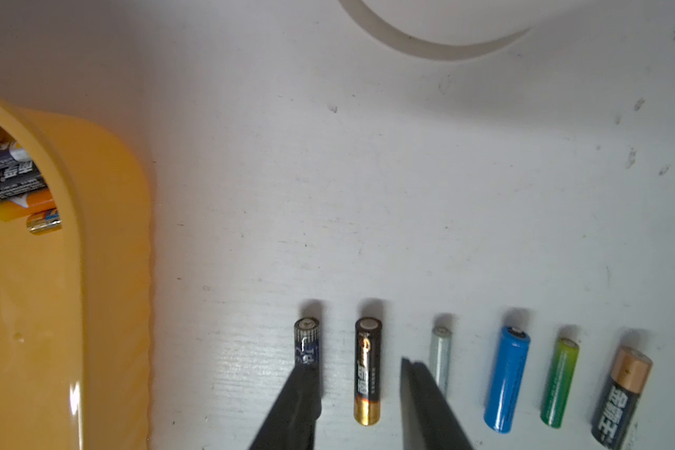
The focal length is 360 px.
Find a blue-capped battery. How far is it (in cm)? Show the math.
Position in the image: (514, 345)
Opposite edges: (496, 431), (517, 328)
Span in pixels = sqrt((517 - 496)^2 + (431 - 328)^2) = 105 px
Actual span ≈ 5.2 cm
Distance from the camera = focal length * actual span / span in pixels = 360 * 5.2 / 105 = 17.8 cm
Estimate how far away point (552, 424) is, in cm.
18.7
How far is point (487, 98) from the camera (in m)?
0.176
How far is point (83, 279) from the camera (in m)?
0.117
